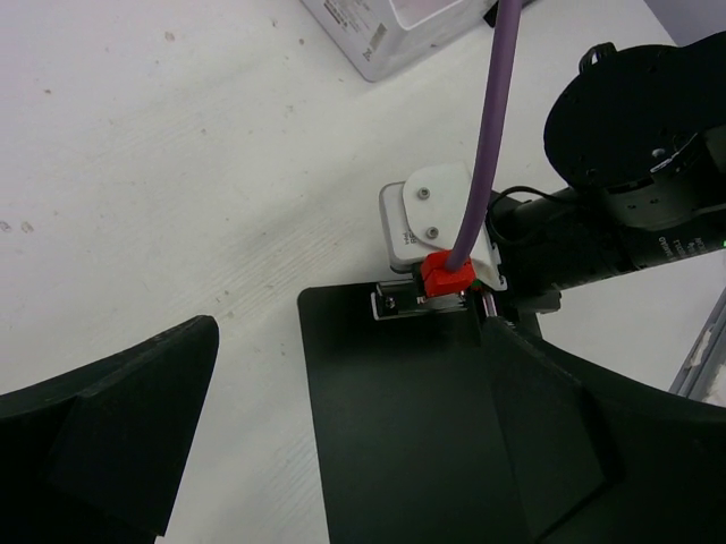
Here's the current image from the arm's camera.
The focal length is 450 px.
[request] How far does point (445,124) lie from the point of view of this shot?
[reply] ~428 mm
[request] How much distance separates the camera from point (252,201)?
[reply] ~336 mm
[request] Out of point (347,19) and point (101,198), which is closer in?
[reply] point (101,198)
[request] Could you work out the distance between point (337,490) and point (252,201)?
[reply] ~219 mm
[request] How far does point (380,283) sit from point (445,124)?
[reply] ~182 mm
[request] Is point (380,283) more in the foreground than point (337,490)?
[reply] no
